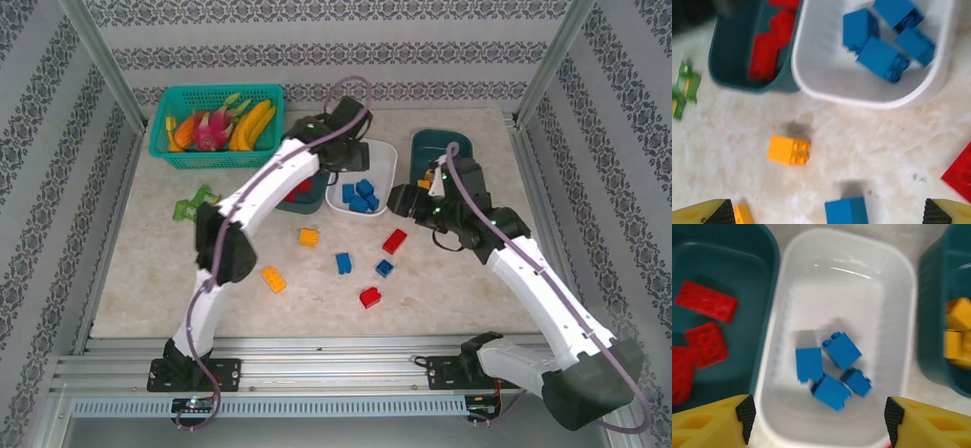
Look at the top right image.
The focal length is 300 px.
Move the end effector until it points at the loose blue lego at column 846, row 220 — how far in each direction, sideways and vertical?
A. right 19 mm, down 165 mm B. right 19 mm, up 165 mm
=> A.
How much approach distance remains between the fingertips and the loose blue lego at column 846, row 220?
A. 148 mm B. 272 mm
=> A.
